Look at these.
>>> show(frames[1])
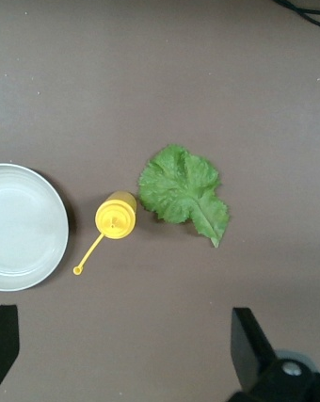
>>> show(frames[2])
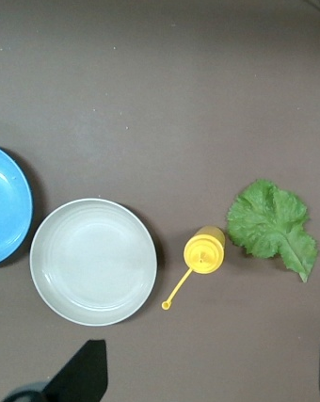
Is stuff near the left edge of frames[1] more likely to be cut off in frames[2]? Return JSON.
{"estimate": "no"}
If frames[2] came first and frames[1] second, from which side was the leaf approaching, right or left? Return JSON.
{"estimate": "right"}
